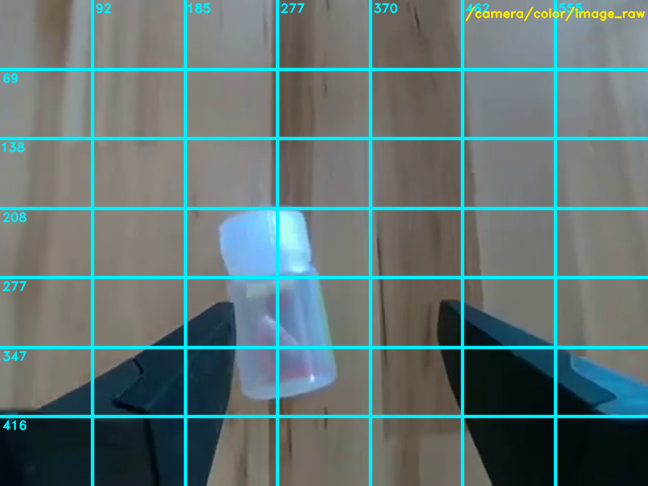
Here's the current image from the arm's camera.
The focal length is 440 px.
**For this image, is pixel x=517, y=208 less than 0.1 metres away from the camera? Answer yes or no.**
no

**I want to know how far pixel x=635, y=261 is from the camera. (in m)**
about 0.197 metres

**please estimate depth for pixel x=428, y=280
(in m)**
about 0.184 metres

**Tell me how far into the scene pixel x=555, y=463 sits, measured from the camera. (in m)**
about 0.068 metres

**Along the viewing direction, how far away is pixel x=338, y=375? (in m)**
about 0.172 metres

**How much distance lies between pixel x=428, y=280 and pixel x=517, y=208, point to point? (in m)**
about 0.052 metres

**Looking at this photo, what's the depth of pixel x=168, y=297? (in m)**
about 0.169 metres

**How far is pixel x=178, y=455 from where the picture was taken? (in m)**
about 0.067 metres

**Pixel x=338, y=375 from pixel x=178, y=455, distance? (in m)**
about 0.111 metres

